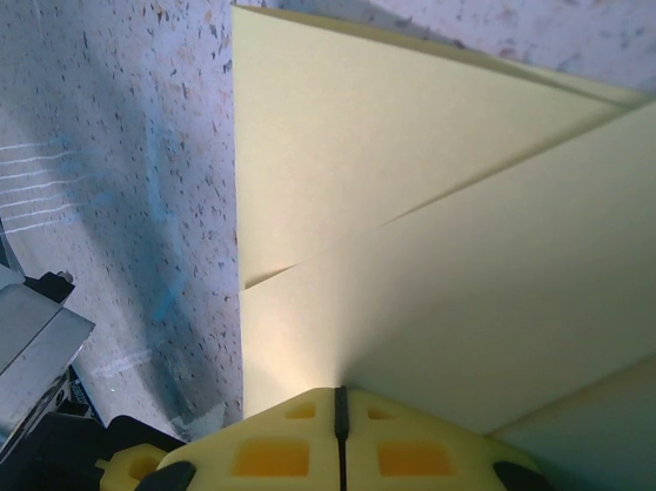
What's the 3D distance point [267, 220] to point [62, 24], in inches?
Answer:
5.4 inches
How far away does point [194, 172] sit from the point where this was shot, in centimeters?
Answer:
12.0 centimeters
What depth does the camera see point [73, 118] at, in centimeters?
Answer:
19.2 centimeters
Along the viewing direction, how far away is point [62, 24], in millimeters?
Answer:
170 millimeters
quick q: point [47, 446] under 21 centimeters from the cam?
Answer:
Yes
